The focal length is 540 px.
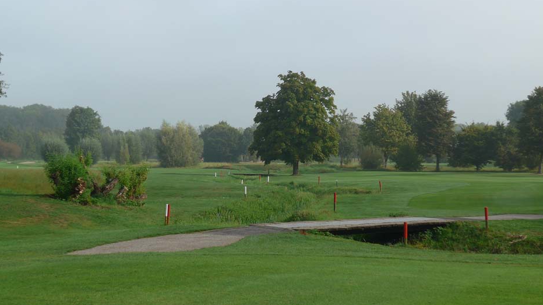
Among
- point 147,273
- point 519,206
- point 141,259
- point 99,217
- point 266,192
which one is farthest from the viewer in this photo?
point 266,192

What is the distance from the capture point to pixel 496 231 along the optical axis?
2243cm

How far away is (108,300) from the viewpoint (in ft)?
27.0

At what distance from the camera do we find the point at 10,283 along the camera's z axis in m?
9.56

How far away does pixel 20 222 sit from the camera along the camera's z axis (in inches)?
909

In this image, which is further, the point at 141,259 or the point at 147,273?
the point at 141,259

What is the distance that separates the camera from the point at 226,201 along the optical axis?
36.3 m

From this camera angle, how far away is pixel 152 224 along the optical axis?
2573 cm

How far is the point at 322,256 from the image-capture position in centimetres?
1374

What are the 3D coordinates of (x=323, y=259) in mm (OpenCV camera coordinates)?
(1242, 2589, 13009)

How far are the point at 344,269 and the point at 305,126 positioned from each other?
6257 cm

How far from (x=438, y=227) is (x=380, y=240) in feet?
8.49

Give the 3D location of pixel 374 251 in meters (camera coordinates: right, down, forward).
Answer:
(3.08, 2.95, 16.17)

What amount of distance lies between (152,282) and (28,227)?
48.7 feet

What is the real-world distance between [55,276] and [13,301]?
2047 mm

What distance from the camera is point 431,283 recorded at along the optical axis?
9.83 meters

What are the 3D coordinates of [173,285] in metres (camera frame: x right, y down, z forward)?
(-1.70, 2.31, 9.34)

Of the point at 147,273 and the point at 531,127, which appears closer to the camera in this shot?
the point at 147,273

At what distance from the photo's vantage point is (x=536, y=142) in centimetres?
7809

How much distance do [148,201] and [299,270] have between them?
990 inches

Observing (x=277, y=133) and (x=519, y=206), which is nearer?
(x=519, y=206)

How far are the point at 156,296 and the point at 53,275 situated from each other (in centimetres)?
300

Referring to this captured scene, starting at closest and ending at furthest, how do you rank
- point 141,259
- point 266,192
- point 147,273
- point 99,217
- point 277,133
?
1. point 147,273
2. point 141,259
3. point 99,217
4. point 266,192
5. point 277,133
